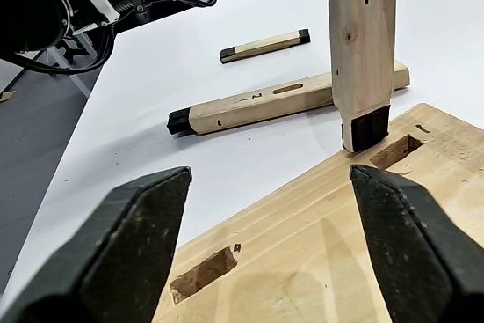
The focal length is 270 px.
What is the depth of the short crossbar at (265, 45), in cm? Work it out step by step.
Real size ≈ 14.2 cm
Opposite edges: (219, 57), (309, 35)
Size in pixels = √((309 - 219)² + (57 - 35)²) = 93 px
Depth = focal length × real size / size in pixels = 270 × 14.2 / 93 = 41.2 cm
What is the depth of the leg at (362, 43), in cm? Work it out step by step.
Real size ≈ 3.6 cm
Opposite edges: (330, 43), (393, 43)
Size in pixels = 393 - 330 = 63 px
Depth = focal length × real size / size in pixels = 270 × 3.6 / 63 = 15.4 cm
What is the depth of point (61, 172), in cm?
32.5
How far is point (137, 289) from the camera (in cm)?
6.6
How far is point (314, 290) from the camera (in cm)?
12.9
